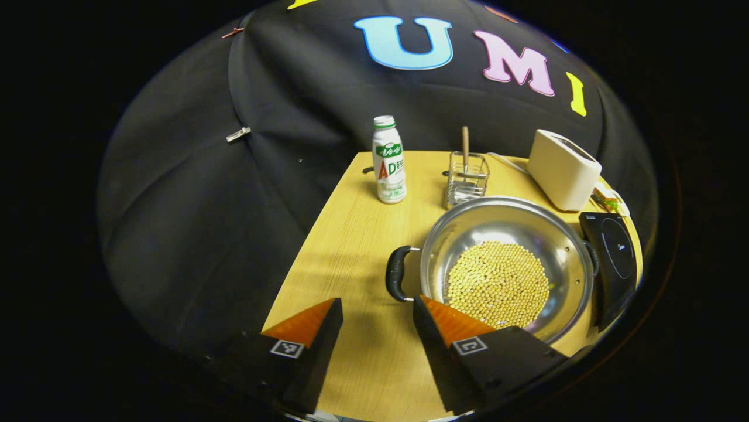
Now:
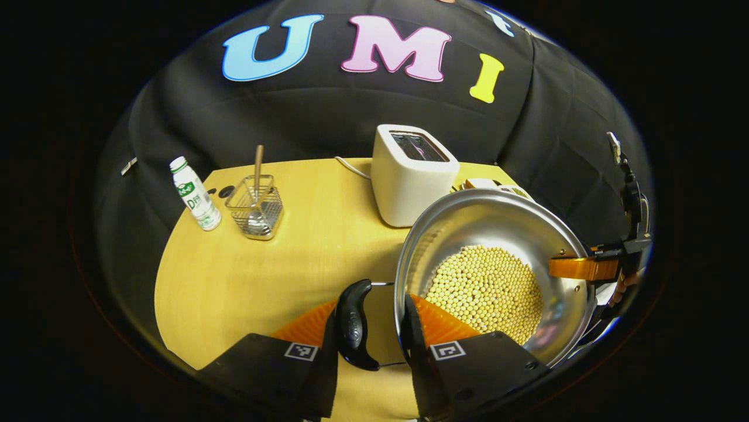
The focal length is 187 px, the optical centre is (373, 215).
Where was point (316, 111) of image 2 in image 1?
[468, 109]
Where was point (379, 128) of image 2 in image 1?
[540, 131]
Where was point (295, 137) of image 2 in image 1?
[448, 131]
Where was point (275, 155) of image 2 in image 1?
[424, 144]
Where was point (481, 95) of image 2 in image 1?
[578, 109]
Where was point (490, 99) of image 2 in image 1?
[584, 113]
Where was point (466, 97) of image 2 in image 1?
[569, 110]
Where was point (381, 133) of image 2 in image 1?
[547, 136]
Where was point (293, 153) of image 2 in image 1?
[445, 146]
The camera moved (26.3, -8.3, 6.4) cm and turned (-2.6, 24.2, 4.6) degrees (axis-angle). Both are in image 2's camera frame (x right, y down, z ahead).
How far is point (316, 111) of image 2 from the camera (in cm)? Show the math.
Same point in image 1: (468, 109)
Lens distortion: too large to triangulate
Depth: about 51.8 cm
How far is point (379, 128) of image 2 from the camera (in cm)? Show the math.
Same point in image 1: (540, 131)
Lens distortion: too large to triangulate
Depth: about 38.8 cm
